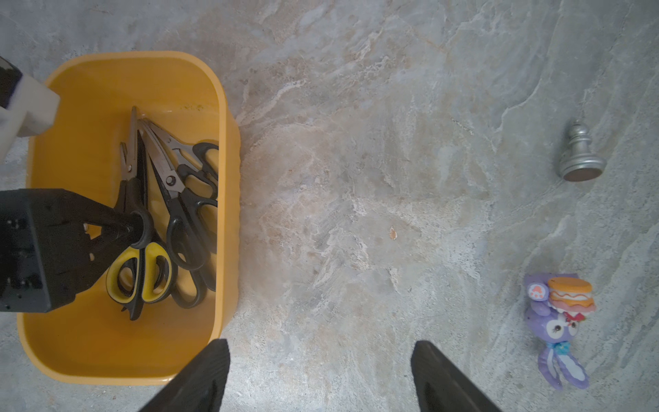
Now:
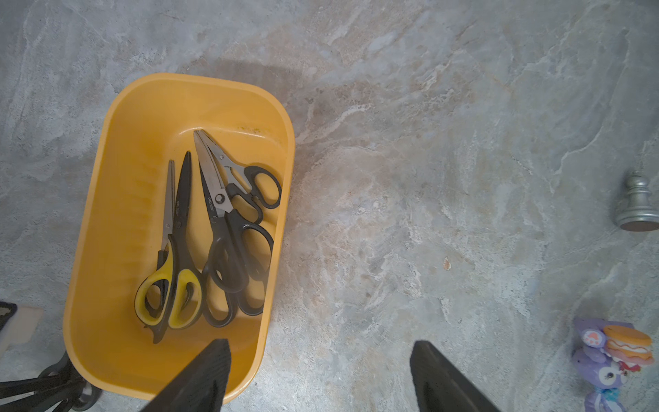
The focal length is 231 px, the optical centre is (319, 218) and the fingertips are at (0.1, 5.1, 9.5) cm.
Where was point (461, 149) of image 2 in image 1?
[400, 116]
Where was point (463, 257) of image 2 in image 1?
[409, 224]
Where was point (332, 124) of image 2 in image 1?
[269, 103]
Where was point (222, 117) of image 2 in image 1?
[162, 98]
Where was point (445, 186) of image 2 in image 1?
[386, 155]
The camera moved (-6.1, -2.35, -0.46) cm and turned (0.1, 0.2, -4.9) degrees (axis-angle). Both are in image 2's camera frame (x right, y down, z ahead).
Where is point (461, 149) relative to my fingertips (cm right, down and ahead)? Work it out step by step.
Match in image 1: (400, 116)
Lens distortion: small
Corrected for the turn = (400, 116) rotated by (-0.1, -0.2, 4.9) degrees = (407, 124)
Disparity in x = 407 − 461 = -54 px
Pixels from centre = 407 − 319 = 88 px
Depth = (focal length × move right − pixels from centre × move ahead) ÷ disparity = (231 × (-6.1) − 88 × (-0.46)) ÷ (-54) = (-1409.1 − (-40.48)) ÷ (-54) = -1368.62 ÷ (-54) = 25.3 cm
Right of the camera ≈ 15.6 cm
Down from the camera ≈ -7.1 cm
From the fingertips = (right, down, depth) − fingertips = (15.6, -7.1, 25.3) − (0.1, 5.1, 9.5) = (15.5, -12.2, 15.8) cm
Between the fingers? no
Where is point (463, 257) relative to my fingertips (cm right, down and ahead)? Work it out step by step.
Match in image 1: (409, 224)
Lens distortion: small
Corrected for the turn = (409, 224) rotated by (-0.1, -0.2, 4.9) degrees = (407, 232)
Disparity in x = 407 − 463 = -56 px
Pixels from centre = 407 − 319 = 88 px
Depth = (focal length × move right − pixels from centre × move ahead) ÷ disparity = (231 × (-6.1) − 88 × (-0.46)) ÷ (-56) = (-1409.1 − (-40.48)) ÷ (-56) = -1368.62 ÷ (-56) = 24.4 cm
Right of the camera ≈ 15.3 cm
Down from the camera ≈ 3.9 cm
From the fingertips = (right, down, depth) − fingertips = (15.3, 3.9, 24.4) − (0.1, 5.1, 9.5) = (15.2, -1.2, 14.9) cm
Between the fingers? no
